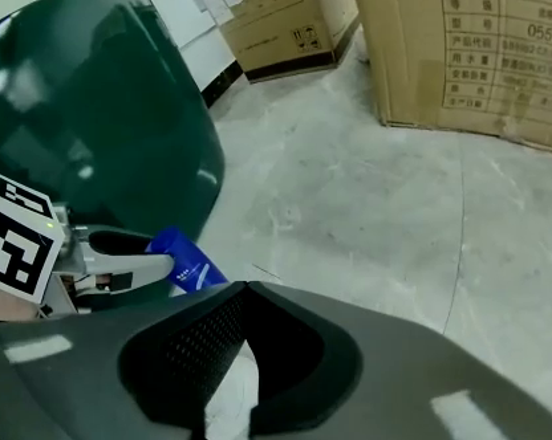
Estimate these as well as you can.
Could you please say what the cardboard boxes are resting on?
On the grey floor
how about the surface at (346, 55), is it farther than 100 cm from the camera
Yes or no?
No.
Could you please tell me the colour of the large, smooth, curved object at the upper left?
The large curved object is dark green.
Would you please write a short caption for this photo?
A gripper with black-and-white markers reaches a small blue cylindrical item, with cardboard boxes on the floor beyond.
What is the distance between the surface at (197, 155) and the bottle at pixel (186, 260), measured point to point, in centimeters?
26.9 cm.
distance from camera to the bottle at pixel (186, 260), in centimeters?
22.3 cm.
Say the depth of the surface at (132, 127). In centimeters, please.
26.2 cm.
